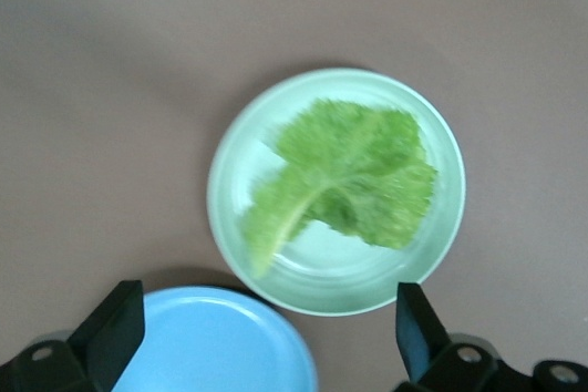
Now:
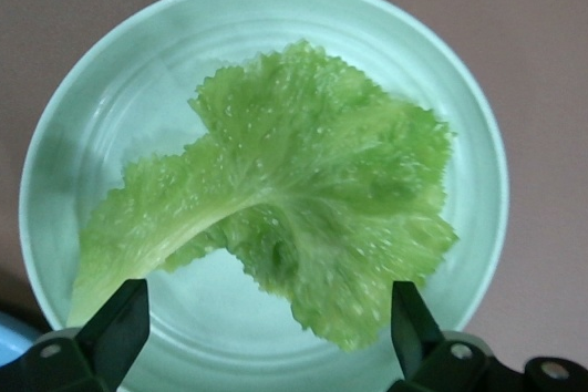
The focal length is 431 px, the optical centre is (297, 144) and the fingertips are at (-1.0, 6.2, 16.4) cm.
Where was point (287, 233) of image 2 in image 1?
[345, 199]
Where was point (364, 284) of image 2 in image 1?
[396, 212]
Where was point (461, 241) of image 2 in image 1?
[444, 173]
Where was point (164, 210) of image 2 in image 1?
[279, 209]
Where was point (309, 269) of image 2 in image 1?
[362, 213]
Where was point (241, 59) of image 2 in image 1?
[291, 121]
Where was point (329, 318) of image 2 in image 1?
[381, 234]
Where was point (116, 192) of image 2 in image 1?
[252, 208]
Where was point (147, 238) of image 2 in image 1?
[276, 225]
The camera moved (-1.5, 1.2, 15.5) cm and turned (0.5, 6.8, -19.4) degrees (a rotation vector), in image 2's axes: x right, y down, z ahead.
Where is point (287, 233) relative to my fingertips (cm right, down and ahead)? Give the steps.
In image 1: (345, 199)
Lens distortion: small
With the camera's turn undone = (345, 199) rotated by (-0.5, -6.8, 19.4) degrees = (273, 207)
Parallax in y = 207 - 233 = -26 px
Pixels from centre = 207 - 144 = 63 px
Depth = (focal length × move down - pixels from centre × move ahead) / parallax = (431 × 1.2 - 63 × 15.5) / (-26) = (517.2 - 976.5) / (-26) = -459.3 / (-26) = 17.7 cm
Right of the camera = (x - centre x) × depth / focal length = (287 - 297) × 17.7 / 431 = -0.4 cm
Down from the camera = (y - centre y) × depth / focal length = (233 - 144) × 17.7 / 431 = 3.7 cm
Offset = (right, down, depth) - fingertips = (-0.4, 3.7, 17.7) - (-1.0, 6.2, 16.4) = (0.6, -2.5, 1.3) cm
Would the fingertips close on that exact spot? no
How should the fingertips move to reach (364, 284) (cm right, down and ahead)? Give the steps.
In image 1: (396, 212)
Lens distortion: small
With the camera's turn undone = (396, 212) rotated by (-0.5, -6.8, 19.4) degrees = (316, 235)
Parallax in y = 235 - 284 = -49 px
Pixels from centre = 235 - 144 = 91 px
Depth = (focal length × move down - pixels from centre × move ahead) / parallax = (431 × 1.2 - 91 × 15.5) / (-49) = (517.2 - 1410.5) / (-49) = -893.3 / (-49) = 18.2 cm
Right of the camera = (x - centre x) × depth / focal length = (364 - 297) × 18.2 / 431 = 2.8 cm
Down from the camera = (y - centre y) × depth / focal length = (284 - 144) × 18.2 / 431 = 5.9 cm
Offset = (right, down, depth) - fingertips = (2.8, 5.9, 18.2) - (-1.0, 6.2, 16.4) = (3.8, -0.3, 1.8) cm
Would the fingertips close on that exact spot? no
